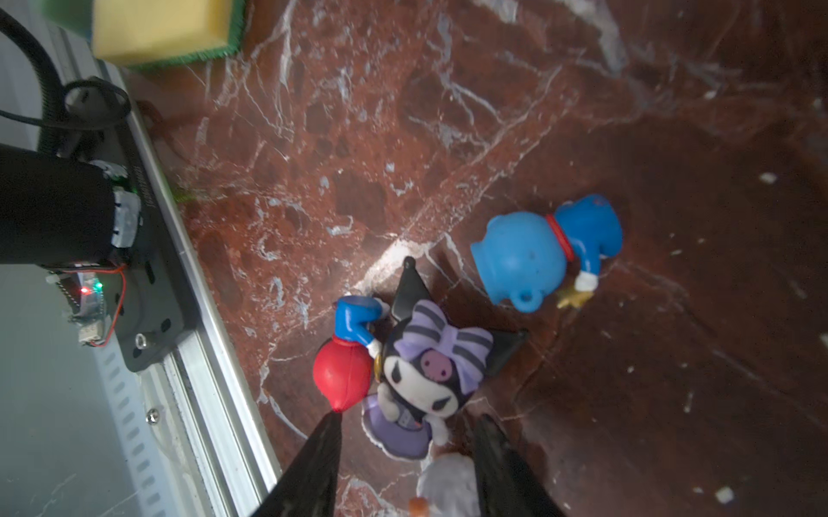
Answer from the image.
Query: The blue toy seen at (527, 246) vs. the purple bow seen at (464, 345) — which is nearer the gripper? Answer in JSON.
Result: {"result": "purple bow"}
